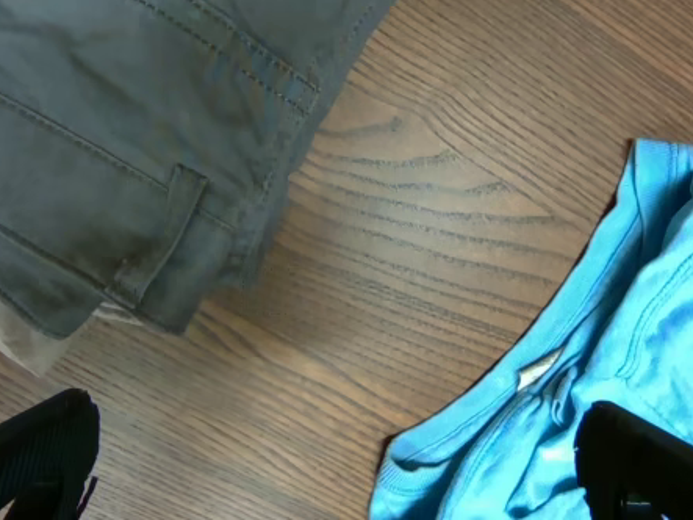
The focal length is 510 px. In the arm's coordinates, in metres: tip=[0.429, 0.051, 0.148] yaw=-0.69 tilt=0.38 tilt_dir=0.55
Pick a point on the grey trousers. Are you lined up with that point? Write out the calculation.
Grey trousers: pixel (86, 96)
Spot straight below the gripper: (298, 276)
Gap right in the picture ≈ -0.068 m
Gap up in the picture ≈ 0.070 m
Picture right, in the arm's axes = (cos(yaw), sin(yaw)) = (cos(-0.69), sin(-0.69)) = (0.771, -0.637)
Picture up, in the arm's axes = (-sin(yaw), cos(yaw)) = (0.637, 0.771)
Move = gap right · picture right + gap up · picture up = -0.068 · (0.771, -0.637) + 0.070 · (0.637, 0.771) = (-0.008, 0.097) m
Goal = tip + move = (0.429, 0.051) + (-0.008, 0.097) = (0.421, 0.148) m
Distance to move = √((-0.008)² + 0.097²) = 0.097 m
Lined up (within 0.02 m)? 0.097 ≥ 0.02, so no
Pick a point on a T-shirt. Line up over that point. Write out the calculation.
T-shirt: pixel (678, 332)
Spot straight below the gripper: (298, 276)
Gap right in the picture ≈ 0.192 m
Gap up in the picture ≈ -0.028 m
Picture right, in the arm's axes = (cos(yaw), sin(yaw)) = (cos(-0.69), sin(-0.69)) = (0.771, -0.637)
Picture up, in the arm's axes = (-sin(yaw), cos(yaw)) = (0.637, 0.771)
Move = gap right · picture right + gap up · picture up = 0.192 · (0.771, -0.637) + (-0.028) · (0.637, 0.771) = (0.130, -0.144) m
Goal = tip + move = (0.429, 0.051) + (0.130, -0.144) = (0.559, -0.093) m
Distance to move = √(0.130² + (-0.144)²) = 0.194 m
Lined up to begin with (within 0.02 m)? 0.194 ≥ 0.02, so no
